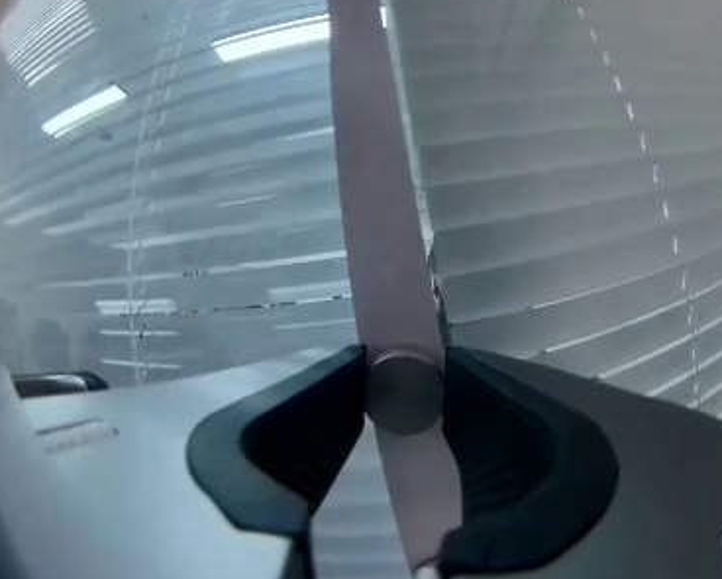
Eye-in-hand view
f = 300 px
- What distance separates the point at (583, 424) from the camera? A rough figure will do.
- Its depth is about 6 centimeters.
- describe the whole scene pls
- A gripper with two black fingers has a grey round piece between its tips, in front of a long pinkish upright strip. Behind it are slatted window blinds, with bright ceiling lights reflected in the glass on the left. A pale, smooth surface runs below the window.
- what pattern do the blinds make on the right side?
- parallel horizontal slats
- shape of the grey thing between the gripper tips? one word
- round
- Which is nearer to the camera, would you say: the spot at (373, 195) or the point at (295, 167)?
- The spot at (373, 195), by the look of it.
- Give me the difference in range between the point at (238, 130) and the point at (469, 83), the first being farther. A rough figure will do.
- 3 centimeters farther.
